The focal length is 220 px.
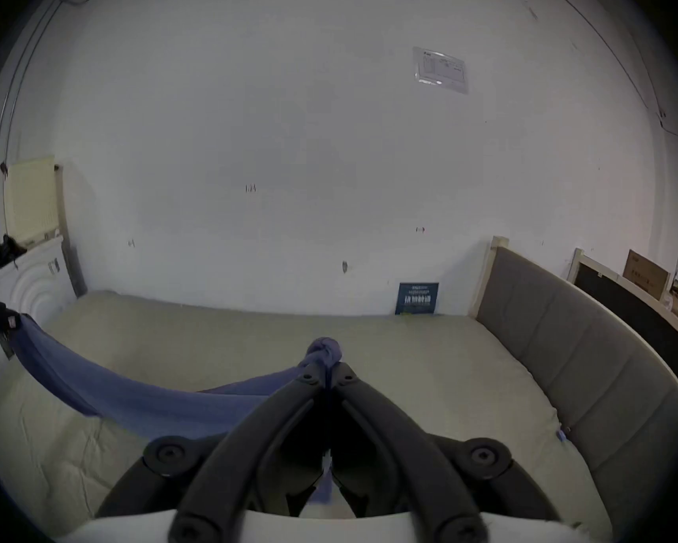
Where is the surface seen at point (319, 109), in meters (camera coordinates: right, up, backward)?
(-0.060, 0.528, -0.607)

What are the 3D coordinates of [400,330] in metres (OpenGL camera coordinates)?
(0.217, -0.211, -0.761)

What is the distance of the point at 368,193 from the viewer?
0.729 metres

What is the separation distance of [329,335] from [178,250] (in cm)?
68.5

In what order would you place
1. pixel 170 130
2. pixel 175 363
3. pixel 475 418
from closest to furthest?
pixel 475 418 → pixel 175 363 → pixel 170 130

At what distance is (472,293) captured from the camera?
0.902 meters

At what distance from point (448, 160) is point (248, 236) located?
78.2cm

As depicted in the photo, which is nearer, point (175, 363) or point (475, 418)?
point (475, 418)

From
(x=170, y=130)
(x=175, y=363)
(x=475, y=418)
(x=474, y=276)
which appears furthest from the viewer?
(x=474, y=276)

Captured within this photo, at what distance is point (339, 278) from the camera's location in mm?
839

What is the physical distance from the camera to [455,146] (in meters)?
0.670

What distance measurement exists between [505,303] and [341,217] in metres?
0.667

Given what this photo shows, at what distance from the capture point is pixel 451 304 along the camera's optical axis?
0.918m

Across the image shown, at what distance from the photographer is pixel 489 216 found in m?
0.775

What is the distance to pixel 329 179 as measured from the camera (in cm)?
70.3

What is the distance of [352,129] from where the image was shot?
641mm

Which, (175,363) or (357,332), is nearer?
(175,363)

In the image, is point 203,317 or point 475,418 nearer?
point 475,418

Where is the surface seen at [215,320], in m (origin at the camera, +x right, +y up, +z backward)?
(-0.462, -0.187, -0.744)

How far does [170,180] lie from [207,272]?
1.304 feet

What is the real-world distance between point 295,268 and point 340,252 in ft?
0.567

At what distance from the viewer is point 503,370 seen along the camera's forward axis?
20.23 inches

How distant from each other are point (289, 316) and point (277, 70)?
0.895 m
